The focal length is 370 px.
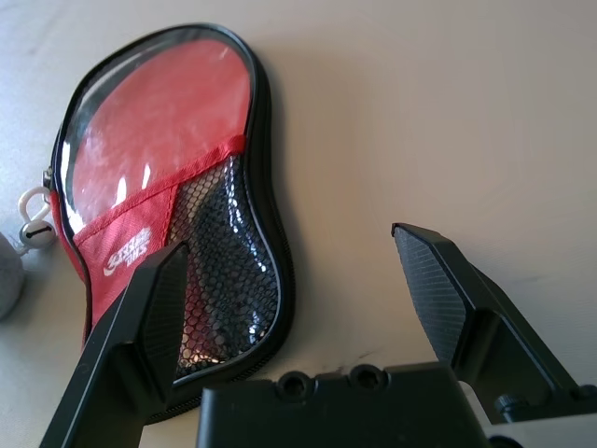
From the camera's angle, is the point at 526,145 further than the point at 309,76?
No

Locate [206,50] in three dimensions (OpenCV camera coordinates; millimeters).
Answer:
(-59, -118, 249)

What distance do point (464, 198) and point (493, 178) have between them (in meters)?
0.016

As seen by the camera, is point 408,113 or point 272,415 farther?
point 408,113

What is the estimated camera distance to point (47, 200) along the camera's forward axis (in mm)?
259

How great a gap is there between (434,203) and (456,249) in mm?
79

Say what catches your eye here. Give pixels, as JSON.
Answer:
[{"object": "mesh pocket", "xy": [225, 271]}]

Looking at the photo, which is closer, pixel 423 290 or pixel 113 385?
pixel 113 385

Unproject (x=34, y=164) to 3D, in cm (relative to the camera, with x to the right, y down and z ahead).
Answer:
(-20.9, -4.8, 29.4)

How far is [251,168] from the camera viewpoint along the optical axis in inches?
7.88

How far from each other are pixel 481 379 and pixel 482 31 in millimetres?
198

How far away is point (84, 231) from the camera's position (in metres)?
0.228

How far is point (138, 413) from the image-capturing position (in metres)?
0.086

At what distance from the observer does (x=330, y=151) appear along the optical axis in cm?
21.2

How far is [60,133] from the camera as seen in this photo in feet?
0.880

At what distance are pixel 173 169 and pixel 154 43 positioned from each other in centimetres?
12.0

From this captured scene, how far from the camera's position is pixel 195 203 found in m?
0.201

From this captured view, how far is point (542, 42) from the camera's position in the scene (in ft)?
0.626
